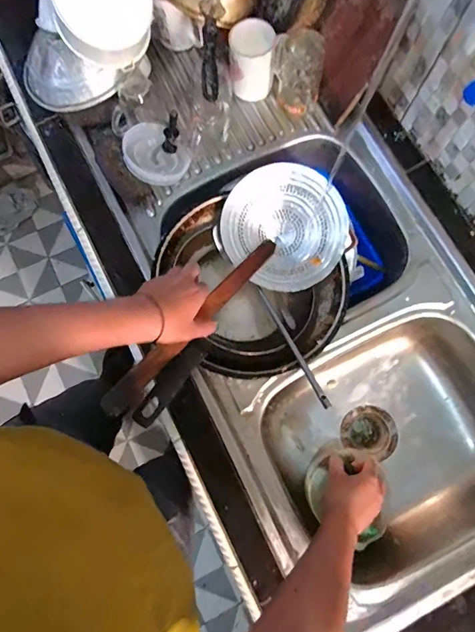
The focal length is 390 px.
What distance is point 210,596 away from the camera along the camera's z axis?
1306 mm

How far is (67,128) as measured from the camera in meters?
0.720

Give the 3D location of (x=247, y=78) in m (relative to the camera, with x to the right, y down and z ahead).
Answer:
(0.017, -0.434, 0.709)

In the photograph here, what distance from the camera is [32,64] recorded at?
69.1 centimetres

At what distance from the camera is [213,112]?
0.659 m

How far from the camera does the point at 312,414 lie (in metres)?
0.779

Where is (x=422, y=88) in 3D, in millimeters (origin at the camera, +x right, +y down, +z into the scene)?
(305, -376, 643)

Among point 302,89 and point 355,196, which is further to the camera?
point 355,196

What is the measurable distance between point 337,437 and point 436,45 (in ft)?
2.213

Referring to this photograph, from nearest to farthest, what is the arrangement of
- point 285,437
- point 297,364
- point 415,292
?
1. point 297,364
2. point 415,292
3. point 285,437

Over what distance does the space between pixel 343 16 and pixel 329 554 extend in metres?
0.817

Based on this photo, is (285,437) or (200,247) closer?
(200,247)

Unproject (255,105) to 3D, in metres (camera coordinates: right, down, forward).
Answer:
(0.034, -0.409, 0.753)

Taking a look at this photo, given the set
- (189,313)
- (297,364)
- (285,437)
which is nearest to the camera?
(189,313)

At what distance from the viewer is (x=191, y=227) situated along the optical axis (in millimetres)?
661

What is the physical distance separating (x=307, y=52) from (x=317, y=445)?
69.2 cm

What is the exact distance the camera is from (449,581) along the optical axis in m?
0.566

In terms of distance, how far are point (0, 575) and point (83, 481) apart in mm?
133

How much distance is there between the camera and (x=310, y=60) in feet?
2.097

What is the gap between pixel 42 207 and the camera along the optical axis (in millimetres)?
1662

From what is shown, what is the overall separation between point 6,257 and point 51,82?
1.133 m

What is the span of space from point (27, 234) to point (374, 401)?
60.09 inches
